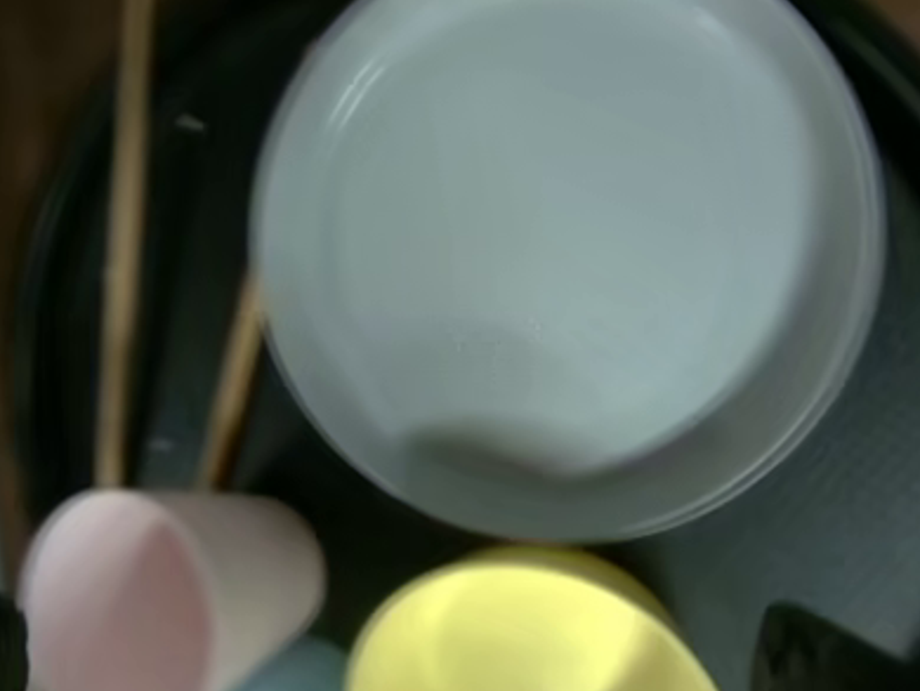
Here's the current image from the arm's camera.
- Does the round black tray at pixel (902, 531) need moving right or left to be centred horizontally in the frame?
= left
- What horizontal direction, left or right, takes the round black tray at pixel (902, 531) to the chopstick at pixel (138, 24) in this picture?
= left
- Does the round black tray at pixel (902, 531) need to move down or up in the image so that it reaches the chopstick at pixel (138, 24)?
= up
